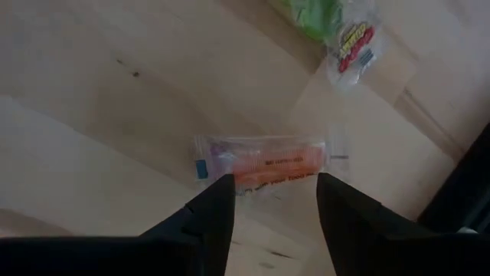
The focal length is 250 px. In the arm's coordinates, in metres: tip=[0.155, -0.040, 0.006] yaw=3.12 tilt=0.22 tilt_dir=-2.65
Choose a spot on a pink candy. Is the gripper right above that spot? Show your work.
Pink candy: pixel (263, 165)
Where the gripper would land: (260, 166)
Gap right in the picture ~ 0.002 m
Gap up in the picture ~ 0.000 m
Picture right, in the arm's axes = (cos(yaw), sin(yaw)) = (cos(3.12), sin(3.12)) = (-1.000, 0.022)
Picture up, in the arm's axes = (-sin(yaw), cos(yaw)) = (-0.022, -1.000)
Move = gap right * picture right + gap up * picture up = 0.002 * (-1.000, 0.022) + 0.000 * (-0.022, -1.000) = (-0.002, 0.000) m
Target = tip + move = (0.155, -0.040) + (-0.002, 0.000) = (0.153, -0.040) m
Distance to move = sqrt((-0.002)**2 + 0.000**2) = 0.002 m
Lined up (within 0.02 m)? 0.002 < 0.02, so yes
